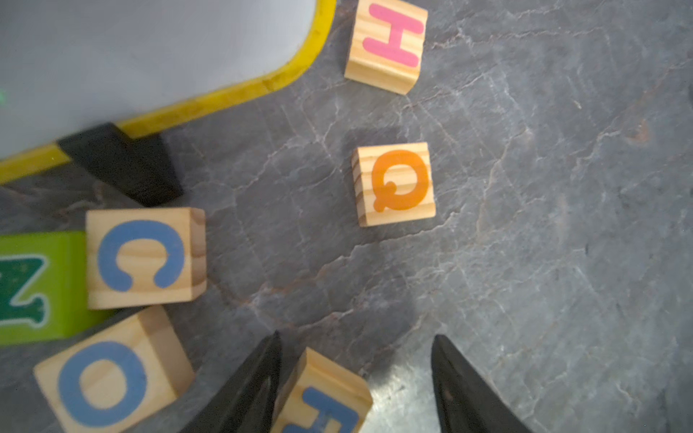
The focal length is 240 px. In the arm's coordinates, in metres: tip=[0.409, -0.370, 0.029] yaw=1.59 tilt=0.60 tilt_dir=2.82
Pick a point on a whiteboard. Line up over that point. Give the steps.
Whiteboard: pixel (99, 60)
Spot straight below the gripper: (344, 341)
Error right in the picture ≈ -0.067 m
Error up in the picture ≈ 0.082 m
Picture right, in the arm's axes = (cos(yaw), sin(yaw)) = (cos(1.59), sin(1.59)) = (-0.019, 1.000)
Picture up, in the arm's axes = (-sin(yaw), cos(yaw)) = (-1.000, -0.019)
Move = error right * picture right + error up * picture up = -0.067 * (-0.019, 1.000) + 0.082 * (-1.000, -0.019) = (-0.081, -0.069) m
New position = tip + move = (0.409, -0.370) + (-0.081, -0.069) = (0.328, -0.439) m
Distance to move = sqrt((-0.081)^2 + (-0.069)^2) = 0.106 m
Already lined up (within 0.02 m)? 0.106 >= 0.02, so no
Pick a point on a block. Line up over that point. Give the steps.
Block: pixel (145, 245)
Spot straight below the gripper: (344, 341)
Error right in the picture ≈ -0.068 m
Error up in the picture ≈ 0.039 m
Picture right, in the arm's axes = (cos(yaw), sin(yaw)) = (cos(1.59), sin(1.59)) = (-0.019, 1.000)
Picture up, in the arm's axes = (-sin(yaw), cos(yaw)) = (-1.000, -0.019)
Move = error right * picture right + error up * picture up = -0.068 * (-0.019, 1.000) + 0.039 * (-1.000, -0.019) = (-0.038, -0.069) m
New position = tip + move = (0.409, -0.370) + (-0.038, -0.069) = (0.371, -0.439) m
Distance to move = sqrt((-0.038)^2 + (-0.069)^2) = 0.079 m
Already lined up (within 0.02 m)? 0.079 >= 0.02, so no
